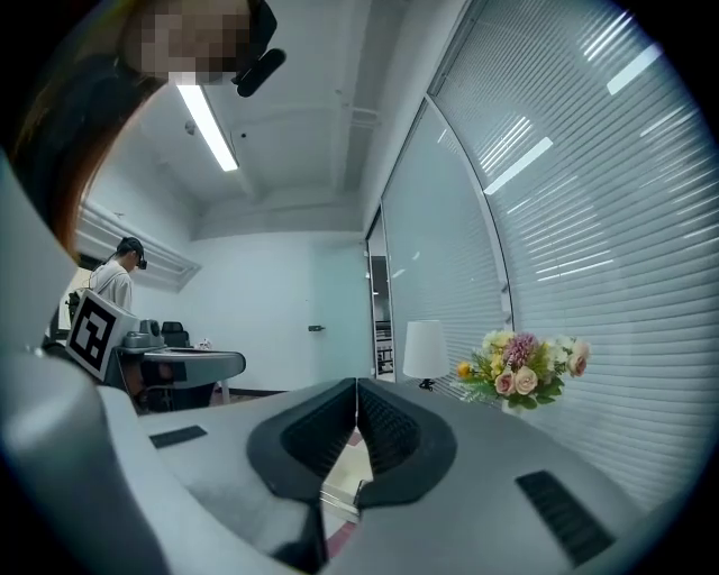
<question>Depth-wise, which is further back, the spot at pixel column 297, row 337 or the spot at pixel column 351, row 231?</question>
<answer>the spot at pixel column 351, row 231</answer>
<question>Depth-wise, which is further back, the spot at pixel column 275, row 176 or the spot at pixel column 407, row 227?</question>
<answer>the spot at pixel column 275, row 176</answer>
<question>Depth-wise, which is further back, the spot at pixel column 370, row 242 or the spot at pixel column 479, row 365?</question>
<answer>the spot at pixel column 370, row 242</answer>
<question>How far off is the spot at pixel column 316, row 331 from the spot at pixel column 297, row 337?</question>
<answer>0.28 m</answer>
<question>How far back from the lens is the spot at pixel column 316, row 331?</question>
<answer>2.31 m</answer>
<question>Straight-line distance, the spot at pixel column 275, row 176 to the spot at pixel column 351, row 231?</question>
<answer>1.66 m</answer>
<question>How far from the spot at pixel column 407, row 227 is the spot at pixel column 370, row 242?</question>
<answer>1.49 m</answer>
